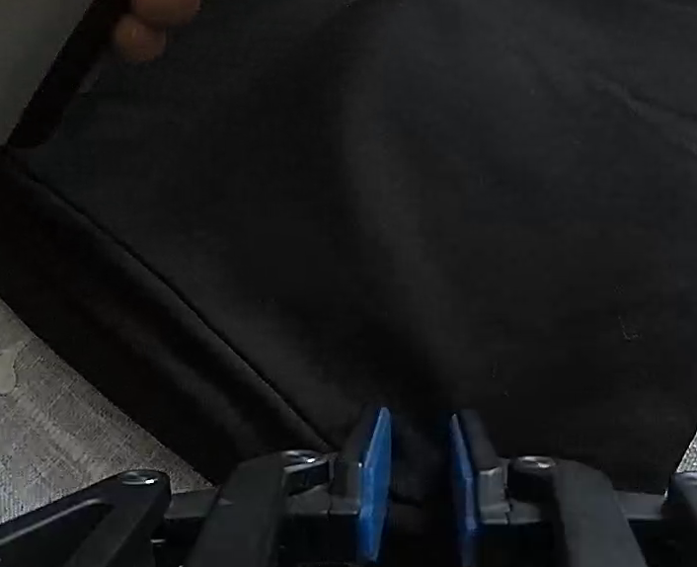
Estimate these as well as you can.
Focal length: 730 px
Operator: How much more distant from the viewpoint is the spot at (173, 79) than the spot at (98, 560) (centimeters)?
Robot: 15.9 centimeters more distance.
Operator: How much more distant from the viewpoint is the spot at (15, 189) than the spot at (413, 246) (centimeters)?
Robot: 4.8 centimeters more distance.
Operator: Depth to the spot at (337, 55), please. Answer in centimeters.
Robot: About 21.9 centimeters from the camera.
Operator: Judge whether the spot at (239, 91) lies more than 50 centimeters away from the camera. True or false?
Robot: false
Operator: From the viewpoint of this shot, is the spot at (235, 107) under 30 centimeters away? True or false?
Robot: true
Operator: Tell me the distance between the spot at (173, 79) and the spot at (235, 107). Answer in centimeters.
Robot: That's roughly 3.1 centimeters.
Operator: Give an estimate of the distance between the spot at (239, 91) and the spot at (337, 55). Answer in centimeters.
Robot: roughly 3.2 centimeters
